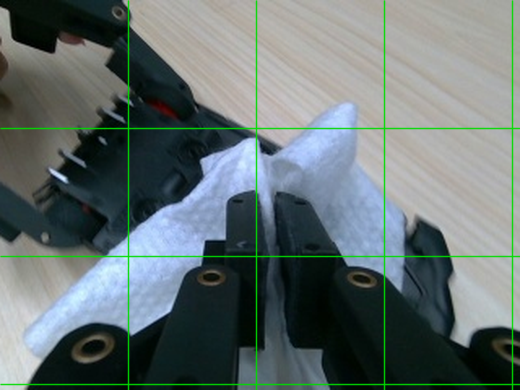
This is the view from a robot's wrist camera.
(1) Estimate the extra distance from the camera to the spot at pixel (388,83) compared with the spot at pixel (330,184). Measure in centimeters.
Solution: 10
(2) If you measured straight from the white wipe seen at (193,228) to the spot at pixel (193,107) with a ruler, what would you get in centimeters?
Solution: 7
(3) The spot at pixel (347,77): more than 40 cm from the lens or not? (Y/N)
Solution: N.
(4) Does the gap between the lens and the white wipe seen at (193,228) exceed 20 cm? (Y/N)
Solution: N.
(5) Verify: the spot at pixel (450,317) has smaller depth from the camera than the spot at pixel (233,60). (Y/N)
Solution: Y.
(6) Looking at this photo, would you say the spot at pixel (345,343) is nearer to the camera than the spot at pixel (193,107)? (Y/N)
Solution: Y.
